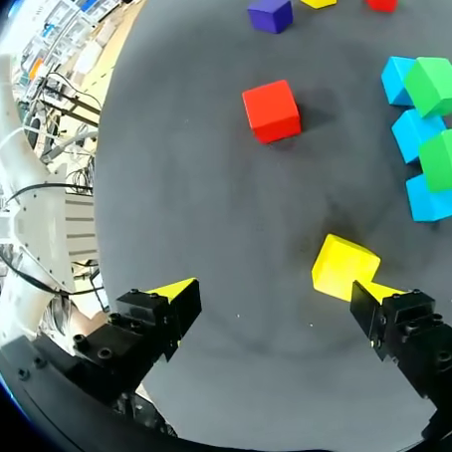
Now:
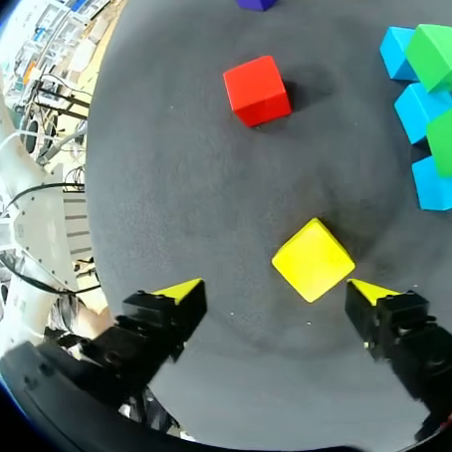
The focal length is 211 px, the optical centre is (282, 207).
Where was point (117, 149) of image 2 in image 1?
[130, 156]
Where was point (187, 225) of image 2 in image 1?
[199, 232]
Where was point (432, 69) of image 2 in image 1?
[426, 97]
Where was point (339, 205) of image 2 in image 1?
[341, 217]
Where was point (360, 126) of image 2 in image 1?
[361, 147]
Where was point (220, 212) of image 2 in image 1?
[232, 221]
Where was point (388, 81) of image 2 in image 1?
[387, 106]
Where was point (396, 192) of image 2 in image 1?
[392, 205]
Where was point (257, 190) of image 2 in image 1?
[268, 202]
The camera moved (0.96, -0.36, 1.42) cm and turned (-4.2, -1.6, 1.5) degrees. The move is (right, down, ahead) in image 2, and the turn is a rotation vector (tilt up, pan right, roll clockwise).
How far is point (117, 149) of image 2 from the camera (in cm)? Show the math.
In image 1: (130, 156)
Lens distortion: too large to triangulate
Depth by eye ≈ 15.0 cm
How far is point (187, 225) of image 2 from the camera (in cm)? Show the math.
In image 1: (199, 232)
Lens distortion: too large to triangulate
Depth by eye ≈ 13.9 cm
